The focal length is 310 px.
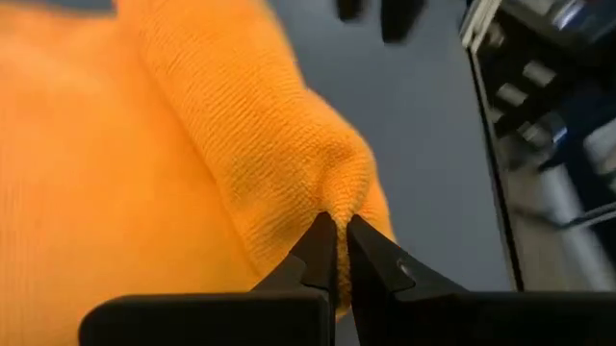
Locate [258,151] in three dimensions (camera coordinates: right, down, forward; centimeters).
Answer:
(-1.9, -0.9, 11.3)

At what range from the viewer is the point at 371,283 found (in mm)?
69

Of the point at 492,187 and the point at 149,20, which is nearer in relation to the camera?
the point at 149,20

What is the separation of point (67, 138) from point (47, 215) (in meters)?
0.034

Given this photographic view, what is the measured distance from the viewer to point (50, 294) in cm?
10.0

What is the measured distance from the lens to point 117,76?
15.2 cm

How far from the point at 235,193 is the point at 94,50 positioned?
113mm

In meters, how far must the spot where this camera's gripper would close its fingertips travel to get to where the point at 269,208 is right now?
0.027

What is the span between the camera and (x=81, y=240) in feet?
0.362

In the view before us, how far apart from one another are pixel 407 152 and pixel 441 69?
0.125 meters

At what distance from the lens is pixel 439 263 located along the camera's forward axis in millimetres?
161

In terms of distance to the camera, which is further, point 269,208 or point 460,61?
point 460,61

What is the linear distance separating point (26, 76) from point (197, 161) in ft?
0.271

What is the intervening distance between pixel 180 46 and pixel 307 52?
0.118m

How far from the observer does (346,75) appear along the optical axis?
8.78 inches

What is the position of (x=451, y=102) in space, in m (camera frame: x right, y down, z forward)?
(0.115, -0.060, 0.253)

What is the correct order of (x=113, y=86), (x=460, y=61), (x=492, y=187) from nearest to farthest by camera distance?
(x=113, y=86), (x=492, y=187), (x=460, y=61)

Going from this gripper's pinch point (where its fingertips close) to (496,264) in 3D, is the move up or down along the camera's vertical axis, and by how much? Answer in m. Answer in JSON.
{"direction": "down", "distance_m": 0.031}

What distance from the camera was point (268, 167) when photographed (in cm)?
11.3

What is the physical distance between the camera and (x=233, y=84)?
0.117 meters

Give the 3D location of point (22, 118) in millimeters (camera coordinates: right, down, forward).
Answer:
(-117, -23, 125)

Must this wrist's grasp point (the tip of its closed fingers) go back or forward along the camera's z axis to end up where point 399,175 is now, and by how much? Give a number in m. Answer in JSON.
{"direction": "forward", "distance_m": 0.076}

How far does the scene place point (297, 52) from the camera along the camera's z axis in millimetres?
217

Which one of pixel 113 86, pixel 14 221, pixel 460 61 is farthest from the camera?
pixel 460 61

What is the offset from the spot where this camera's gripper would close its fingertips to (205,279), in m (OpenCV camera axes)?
(-0.050, 0.020, 0.008)

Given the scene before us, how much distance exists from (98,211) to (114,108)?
2.05 inches
